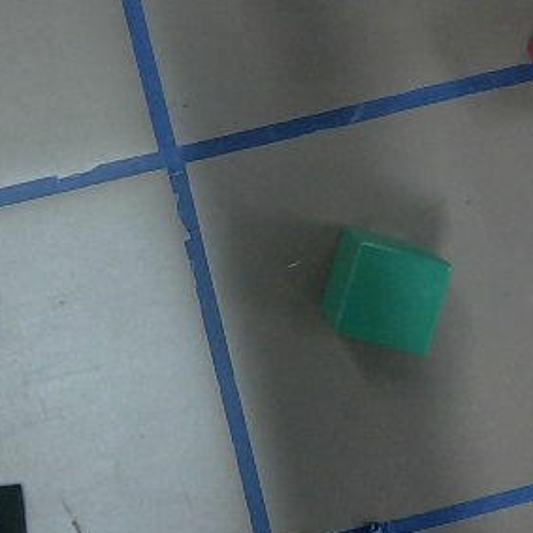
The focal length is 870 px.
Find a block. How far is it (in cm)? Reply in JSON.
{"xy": [387, 290], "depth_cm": 43.8}
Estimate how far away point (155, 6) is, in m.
0.464
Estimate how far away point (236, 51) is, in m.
0.469
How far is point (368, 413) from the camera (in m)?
0.497
